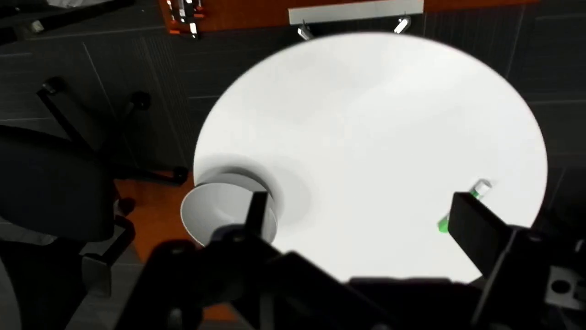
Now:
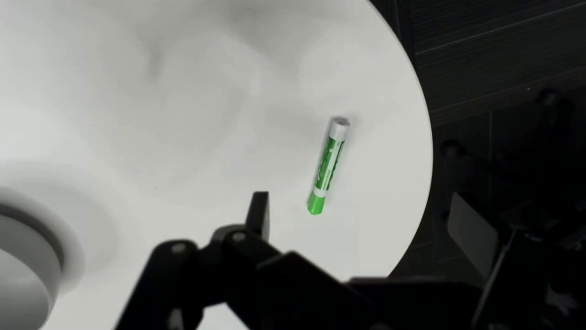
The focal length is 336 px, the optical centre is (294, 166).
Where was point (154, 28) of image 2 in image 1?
[396, 109]
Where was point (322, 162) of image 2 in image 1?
hidden
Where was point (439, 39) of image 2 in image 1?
[537, 96]
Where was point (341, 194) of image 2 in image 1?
hidden
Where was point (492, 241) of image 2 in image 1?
on the gripper
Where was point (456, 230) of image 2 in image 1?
on the gripper
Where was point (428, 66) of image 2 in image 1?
hidden
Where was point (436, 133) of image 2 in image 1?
hidden
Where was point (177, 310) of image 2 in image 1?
on the gripper
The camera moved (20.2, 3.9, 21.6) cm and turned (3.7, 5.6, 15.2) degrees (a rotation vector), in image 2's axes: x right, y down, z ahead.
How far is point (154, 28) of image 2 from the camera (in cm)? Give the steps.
Same point in image 1: (396, 109)
Lens distortion: small
Corrected for the turn = (396, 109) rotated by (-3.7, -5.6, -15.2) degrees = (346, 112)
Disparity in x = 346 - 154 = 192 px
Pixels from centre = 346 - 294 = 52 px
Depth = (focal length * move right - pixels from centre * move ahead) / disparity = (336 * 20.2 - 52 * 21.6) / 192 = (6787.2 - 1123.2) / 192 = 5664 / 192 = 29.5 cm
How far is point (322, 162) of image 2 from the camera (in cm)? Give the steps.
Same point in image 1: hidden, so can't triangulate
Depth by eye ~ 36.0 cm
